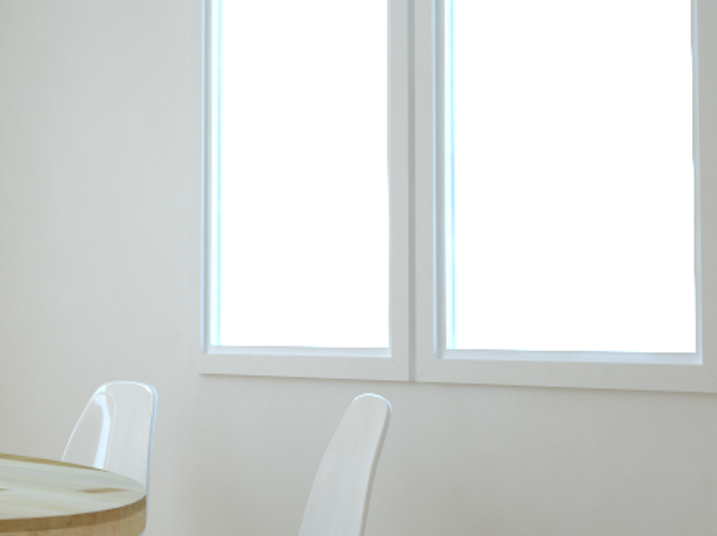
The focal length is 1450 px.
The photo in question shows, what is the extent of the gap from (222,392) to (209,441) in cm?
17

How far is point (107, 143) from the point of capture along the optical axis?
5.09 meters

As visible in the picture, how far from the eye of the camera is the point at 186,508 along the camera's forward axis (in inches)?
187

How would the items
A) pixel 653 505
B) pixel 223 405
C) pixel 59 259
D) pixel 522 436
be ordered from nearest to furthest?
pixel 653 505, pixel 522 436, pixel 223 405, pixel 59 259

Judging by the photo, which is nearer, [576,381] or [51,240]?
[576,381]

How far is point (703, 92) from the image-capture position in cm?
351

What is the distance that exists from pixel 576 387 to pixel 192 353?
1.42 metres

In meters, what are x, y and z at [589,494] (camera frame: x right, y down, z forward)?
(0.58, 0.57, 3.74)

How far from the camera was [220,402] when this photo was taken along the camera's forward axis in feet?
15.3

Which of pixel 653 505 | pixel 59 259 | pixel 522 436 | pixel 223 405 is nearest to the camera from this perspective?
pixel 653 505

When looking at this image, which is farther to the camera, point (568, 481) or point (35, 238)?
point (35, 238)

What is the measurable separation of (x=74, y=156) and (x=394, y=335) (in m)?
1.68

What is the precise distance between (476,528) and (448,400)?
352 mm

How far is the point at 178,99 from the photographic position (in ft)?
15.9

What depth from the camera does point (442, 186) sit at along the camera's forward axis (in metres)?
4.05

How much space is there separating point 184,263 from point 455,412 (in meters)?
1.21

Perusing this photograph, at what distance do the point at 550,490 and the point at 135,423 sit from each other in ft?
3.63

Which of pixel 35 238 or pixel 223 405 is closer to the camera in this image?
pixel 223 405

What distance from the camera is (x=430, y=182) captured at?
4050 mm

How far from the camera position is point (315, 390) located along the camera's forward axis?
4.38 m

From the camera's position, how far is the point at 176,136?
15.9ft

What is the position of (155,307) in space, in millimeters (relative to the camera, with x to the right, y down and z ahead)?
(-691, 134, 4888)

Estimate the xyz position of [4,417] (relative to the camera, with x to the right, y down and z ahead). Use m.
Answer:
(-1.35, 0.57, 5.46)
